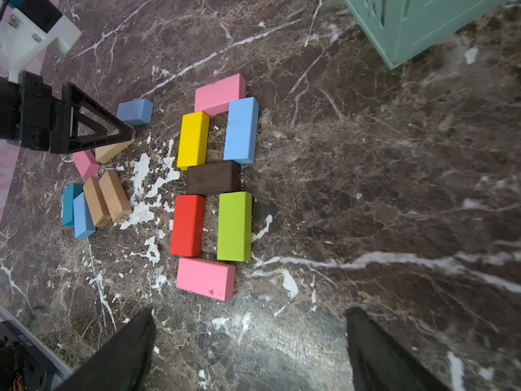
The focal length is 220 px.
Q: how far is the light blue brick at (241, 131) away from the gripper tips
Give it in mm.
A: Roughly 168 millimetres
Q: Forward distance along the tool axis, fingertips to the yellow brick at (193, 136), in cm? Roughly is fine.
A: Roughly 19 centimetres
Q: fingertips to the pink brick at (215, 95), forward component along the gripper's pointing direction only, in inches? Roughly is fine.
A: Roughly 8 inches
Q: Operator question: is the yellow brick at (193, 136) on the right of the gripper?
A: No
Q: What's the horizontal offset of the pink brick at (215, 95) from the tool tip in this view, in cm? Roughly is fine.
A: 4 centimetres left
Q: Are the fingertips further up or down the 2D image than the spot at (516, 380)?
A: Up
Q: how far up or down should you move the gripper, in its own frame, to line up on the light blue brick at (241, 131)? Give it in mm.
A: 44 millimetres up
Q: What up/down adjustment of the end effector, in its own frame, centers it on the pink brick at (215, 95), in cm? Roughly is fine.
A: 7 centimetres up
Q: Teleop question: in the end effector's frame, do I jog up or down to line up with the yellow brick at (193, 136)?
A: Up
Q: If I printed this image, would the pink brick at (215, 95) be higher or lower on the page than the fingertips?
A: Higher
